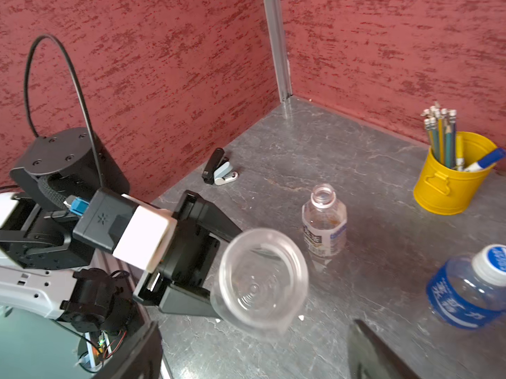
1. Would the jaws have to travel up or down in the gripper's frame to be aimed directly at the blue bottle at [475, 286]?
Shift down.
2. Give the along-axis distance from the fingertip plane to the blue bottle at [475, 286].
Around 116 mm forward.
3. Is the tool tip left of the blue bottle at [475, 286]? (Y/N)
Y
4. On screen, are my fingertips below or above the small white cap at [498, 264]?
In the image, the fingertips are below the small white cap at [498, 264].
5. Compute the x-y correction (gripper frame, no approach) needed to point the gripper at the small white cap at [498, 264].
You'd move 224 mm right and 56 mm down.
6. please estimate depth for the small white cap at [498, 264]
It's about 214 mm away.
